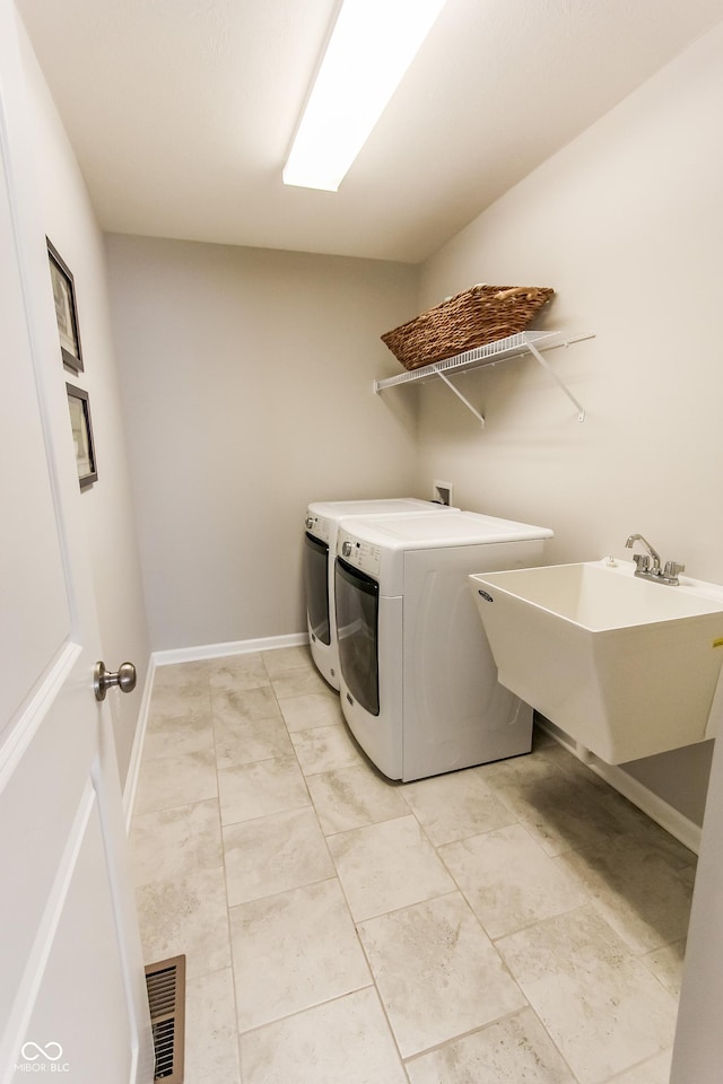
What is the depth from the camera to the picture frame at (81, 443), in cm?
160.4
